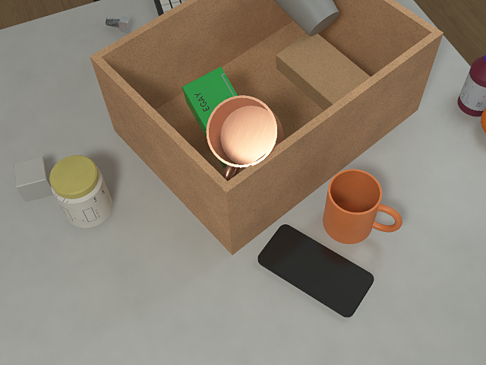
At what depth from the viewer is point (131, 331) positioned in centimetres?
81.2

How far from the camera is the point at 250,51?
1.080 m

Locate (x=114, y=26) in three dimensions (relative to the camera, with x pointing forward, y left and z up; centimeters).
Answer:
(111.4, 23.6, 28.6)

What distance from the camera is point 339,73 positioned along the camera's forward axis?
0.926 meters

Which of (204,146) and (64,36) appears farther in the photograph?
(64,36)

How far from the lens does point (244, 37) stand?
3.449 ft

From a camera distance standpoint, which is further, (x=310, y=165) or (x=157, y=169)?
(x=157, y=169)

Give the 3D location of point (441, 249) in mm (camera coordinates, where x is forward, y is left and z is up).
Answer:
(864, -282, -96)

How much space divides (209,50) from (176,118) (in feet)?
0.409

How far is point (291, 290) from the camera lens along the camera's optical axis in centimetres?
83.7

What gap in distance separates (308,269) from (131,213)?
27.7 cm

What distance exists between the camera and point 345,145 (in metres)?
0.888

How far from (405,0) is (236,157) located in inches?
21.51

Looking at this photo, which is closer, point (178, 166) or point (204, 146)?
point (178, 166)

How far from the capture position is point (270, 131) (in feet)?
2.675

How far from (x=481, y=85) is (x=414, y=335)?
1.317 feet

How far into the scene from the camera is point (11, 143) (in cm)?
98.8
